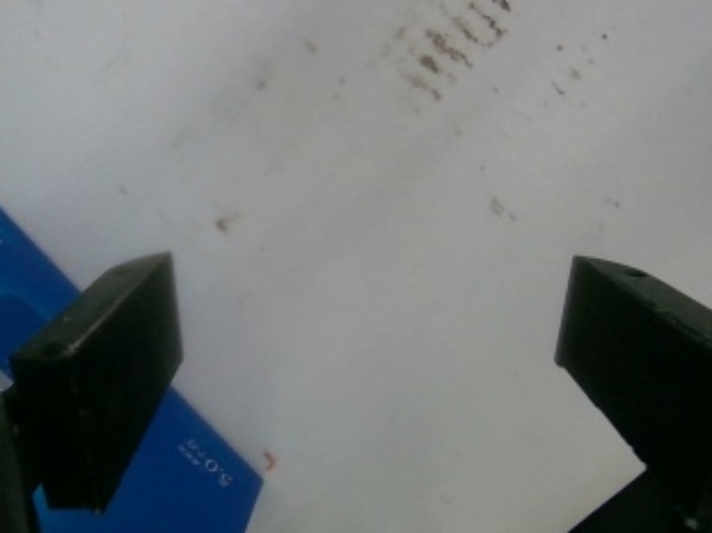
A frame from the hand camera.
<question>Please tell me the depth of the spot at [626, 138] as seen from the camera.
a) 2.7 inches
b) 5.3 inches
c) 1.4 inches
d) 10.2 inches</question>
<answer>d)</answer>
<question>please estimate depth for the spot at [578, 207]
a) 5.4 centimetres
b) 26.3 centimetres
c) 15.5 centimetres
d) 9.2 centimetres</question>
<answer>b)</answer>
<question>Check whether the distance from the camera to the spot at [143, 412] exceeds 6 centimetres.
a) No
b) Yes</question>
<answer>b)</answer>
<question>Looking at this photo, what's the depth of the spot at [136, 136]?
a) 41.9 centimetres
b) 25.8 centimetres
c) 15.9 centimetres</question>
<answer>b)</answer>
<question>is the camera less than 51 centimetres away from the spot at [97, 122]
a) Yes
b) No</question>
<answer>a)</answer>
